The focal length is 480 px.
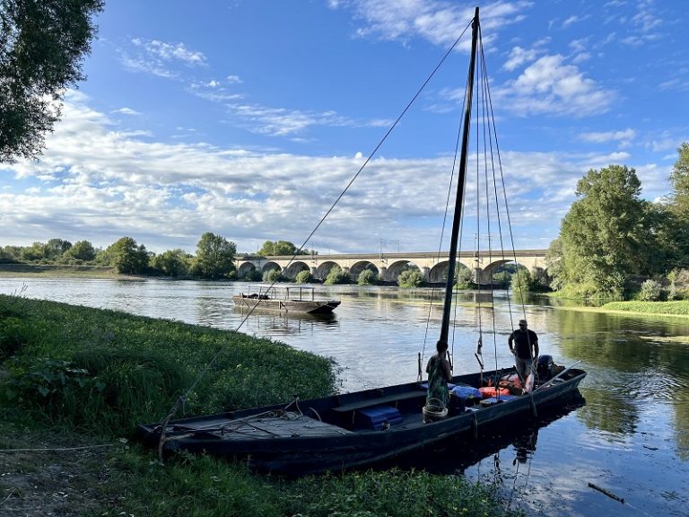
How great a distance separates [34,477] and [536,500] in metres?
7.47

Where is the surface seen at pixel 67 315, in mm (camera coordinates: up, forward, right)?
(-2258, 19109, -10969)

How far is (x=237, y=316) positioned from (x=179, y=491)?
32597 millimetres

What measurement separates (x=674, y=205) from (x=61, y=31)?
59.6 m

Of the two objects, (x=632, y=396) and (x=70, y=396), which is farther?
(x=632, y=396)

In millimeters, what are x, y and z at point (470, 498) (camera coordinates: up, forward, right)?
(-3426, 6883, 1799)

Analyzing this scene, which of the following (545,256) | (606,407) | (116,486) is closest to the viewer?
(116,486)

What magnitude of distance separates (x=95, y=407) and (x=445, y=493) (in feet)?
18.4

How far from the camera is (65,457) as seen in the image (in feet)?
20.6

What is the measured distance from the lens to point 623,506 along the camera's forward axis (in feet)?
26.6

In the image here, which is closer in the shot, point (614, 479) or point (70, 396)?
point (70, 396)

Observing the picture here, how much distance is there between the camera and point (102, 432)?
741 centimetres

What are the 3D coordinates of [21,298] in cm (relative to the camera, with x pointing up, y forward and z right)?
(-187, 2264, -1519)

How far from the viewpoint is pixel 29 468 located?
5.58m

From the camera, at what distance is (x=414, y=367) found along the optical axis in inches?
760

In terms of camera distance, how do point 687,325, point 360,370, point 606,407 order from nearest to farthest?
point 606,407, point 360,370, point 687,325

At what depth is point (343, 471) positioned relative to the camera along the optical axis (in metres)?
8.09

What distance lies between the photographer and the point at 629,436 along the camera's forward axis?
11578 mm

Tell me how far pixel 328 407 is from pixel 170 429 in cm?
390

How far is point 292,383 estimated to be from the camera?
43.7ft

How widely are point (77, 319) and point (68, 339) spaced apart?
6.35m

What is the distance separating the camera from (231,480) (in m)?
6.38

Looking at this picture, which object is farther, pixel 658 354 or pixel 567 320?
pixel 567 320
